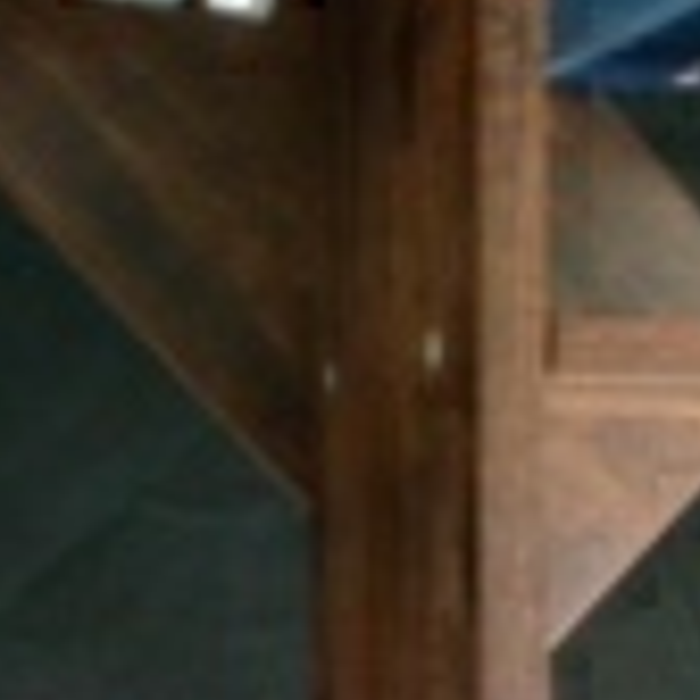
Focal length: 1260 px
Weighing the spot at (120, 354) against the spot at (654, 395) for camera distance, the nearer is the spot at (654, 395).
Seen from the camera, the spot at (495, 637) lies at a depth of 8.4 inches.
The spot at (670, 112) sits 22.5 inches from the camera.
